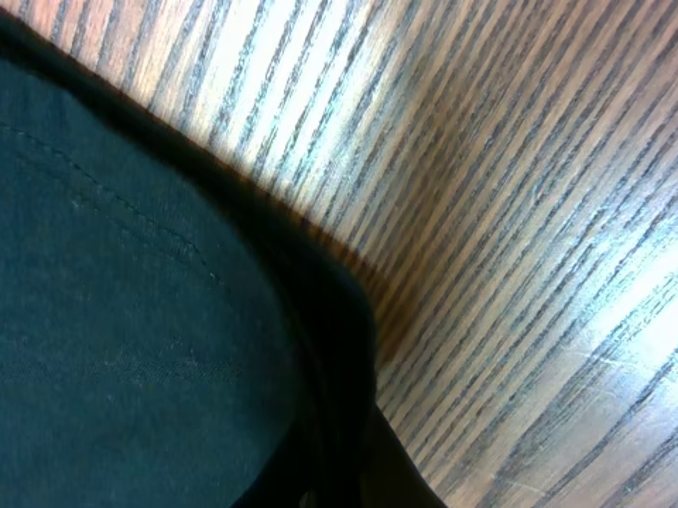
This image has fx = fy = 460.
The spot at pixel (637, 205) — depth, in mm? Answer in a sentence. The range from the camera to the spot at pixel (637, 205) is 82mm.
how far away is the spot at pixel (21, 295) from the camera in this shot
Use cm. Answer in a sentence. The z-distance from the camera to the spot at pixel (21, 295) is 11.1cm.
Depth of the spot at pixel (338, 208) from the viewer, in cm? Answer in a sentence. The spot at pixel (338, 208) appears at a camera distance of 9.2cm.
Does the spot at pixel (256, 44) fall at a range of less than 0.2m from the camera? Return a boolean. true
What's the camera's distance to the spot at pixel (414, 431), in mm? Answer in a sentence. The estimated depth of the spot at pixel (414, 431) from the camera is 106mm.
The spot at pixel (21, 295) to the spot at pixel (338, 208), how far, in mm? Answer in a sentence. distance from the spot at pixel (21, 295) to the spot at pixel (338, 208) is roughly 82mm
